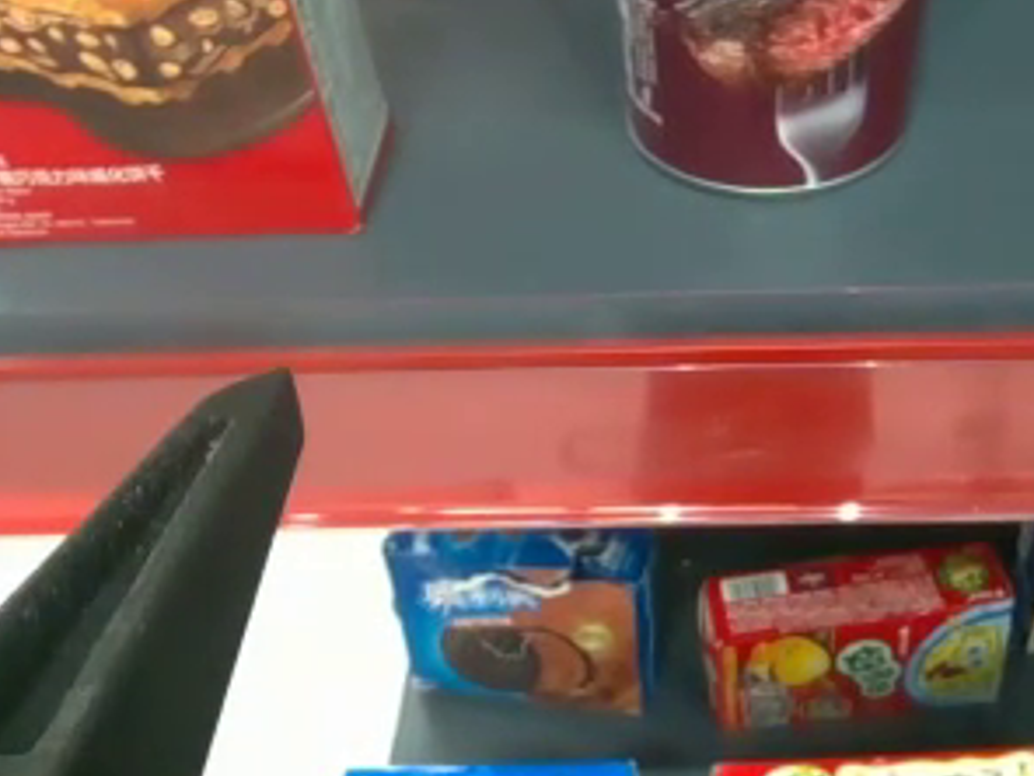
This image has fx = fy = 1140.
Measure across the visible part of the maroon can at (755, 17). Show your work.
True size ≈ 6.1 cm
Opposite edges: (623, 17), (920, 17)
Size in the image = 920 - 623 = 297 px
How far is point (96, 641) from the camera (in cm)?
8.4
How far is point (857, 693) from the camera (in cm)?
58.3
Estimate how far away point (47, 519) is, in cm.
25.4
